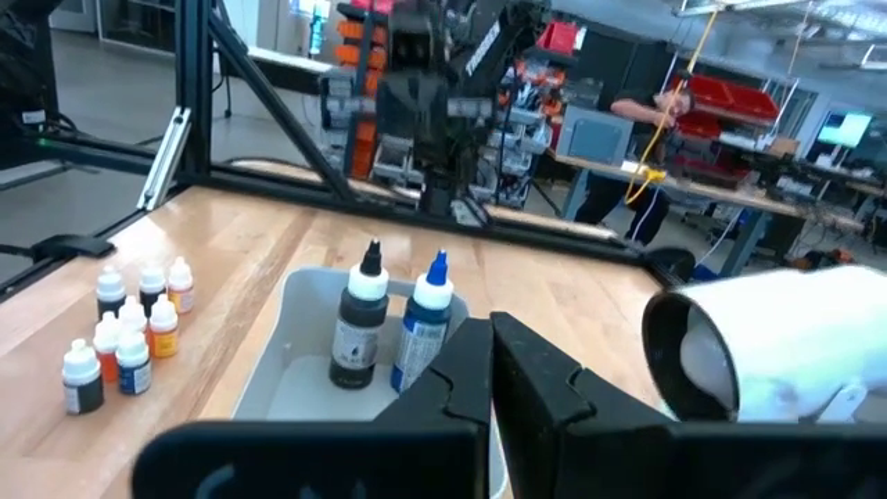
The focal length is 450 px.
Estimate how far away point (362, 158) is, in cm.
254.8
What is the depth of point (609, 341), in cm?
50.7
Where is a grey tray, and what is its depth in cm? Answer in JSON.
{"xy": [291, 392], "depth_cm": 32.8}
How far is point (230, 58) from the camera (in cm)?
58.3
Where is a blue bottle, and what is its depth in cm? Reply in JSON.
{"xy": [426, 316], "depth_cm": 32.3}
